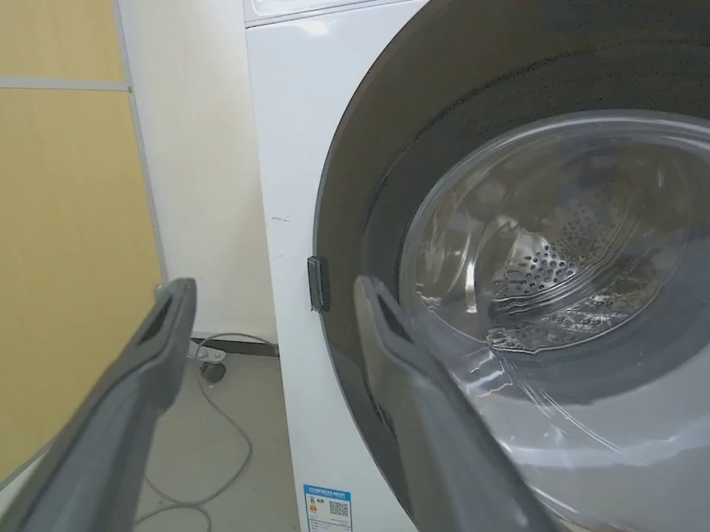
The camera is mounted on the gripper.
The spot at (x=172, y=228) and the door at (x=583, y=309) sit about 95.4 centimetres from each other.
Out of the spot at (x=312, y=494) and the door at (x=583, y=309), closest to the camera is the door at (x=583, y=309).
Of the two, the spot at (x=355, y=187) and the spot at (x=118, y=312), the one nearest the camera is the spot at (x=355, y=187).
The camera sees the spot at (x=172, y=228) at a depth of 105.0 centimetres.
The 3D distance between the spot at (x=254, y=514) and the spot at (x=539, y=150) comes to 70.7 centimetres.
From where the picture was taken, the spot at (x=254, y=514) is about 68.6 centimetres away.
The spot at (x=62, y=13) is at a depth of 69.4 centimetres.
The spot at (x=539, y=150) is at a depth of 39.7 centimetres.
